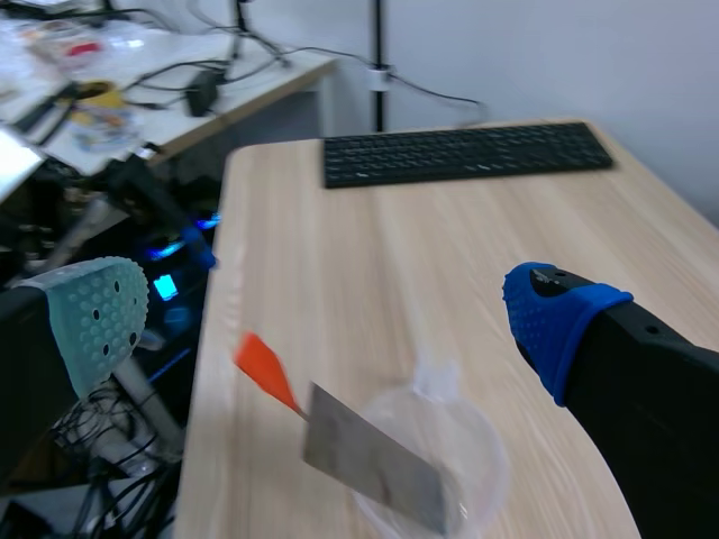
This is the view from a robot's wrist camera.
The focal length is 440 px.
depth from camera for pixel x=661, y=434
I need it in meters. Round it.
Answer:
0.07 m
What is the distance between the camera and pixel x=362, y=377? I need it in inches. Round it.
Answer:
16 in
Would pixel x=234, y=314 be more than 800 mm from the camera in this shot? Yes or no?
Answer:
No
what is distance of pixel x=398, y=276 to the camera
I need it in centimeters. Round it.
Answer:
48 cm
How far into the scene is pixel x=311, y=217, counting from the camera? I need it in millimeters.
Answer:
560 mm
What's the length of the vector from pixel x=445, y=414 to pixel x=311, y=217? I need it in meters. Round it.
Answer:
0.30 m
